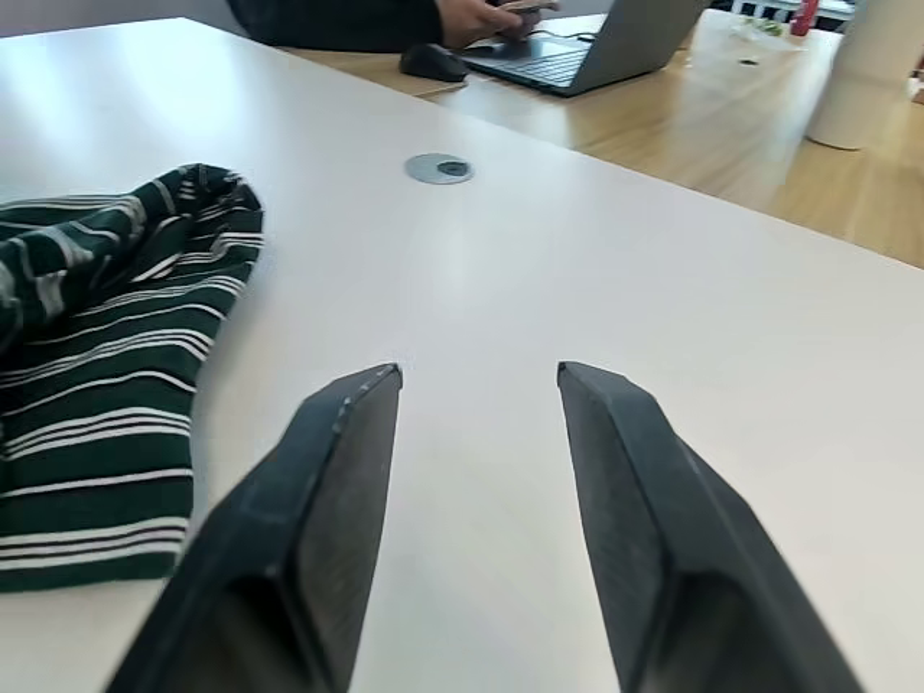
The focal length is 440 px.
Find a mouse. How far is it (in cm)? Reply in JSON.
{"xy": [428, 61], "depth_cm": 58.0}
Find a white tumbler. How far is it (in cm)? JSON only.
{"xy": [855, 75], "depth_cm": 42.8}
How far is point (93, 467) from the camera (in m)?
0.148
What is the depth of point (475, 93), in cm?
56.6
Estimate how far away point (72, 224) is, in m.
0.214
